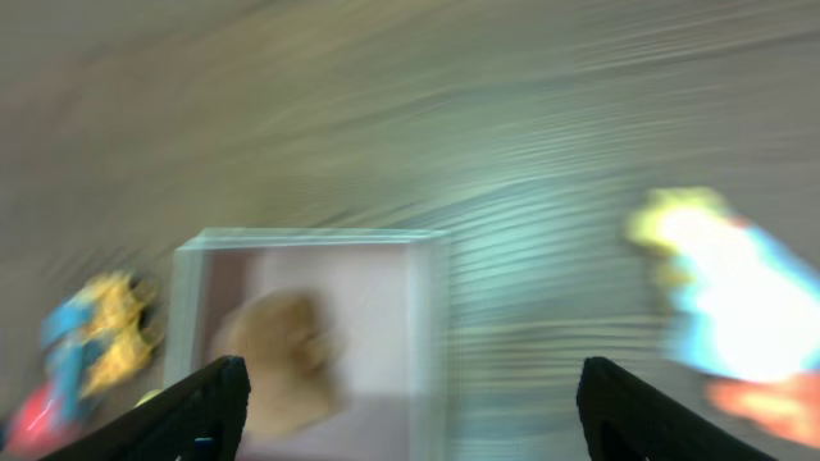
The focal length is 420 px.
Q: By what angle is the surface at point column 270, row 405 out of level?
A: 21°
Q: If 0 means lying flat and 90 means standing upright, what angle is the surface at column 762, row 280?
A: 41°
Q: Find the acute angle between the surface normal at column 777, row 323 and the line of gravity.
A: 15°
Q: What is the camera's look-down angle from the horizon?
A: 75°
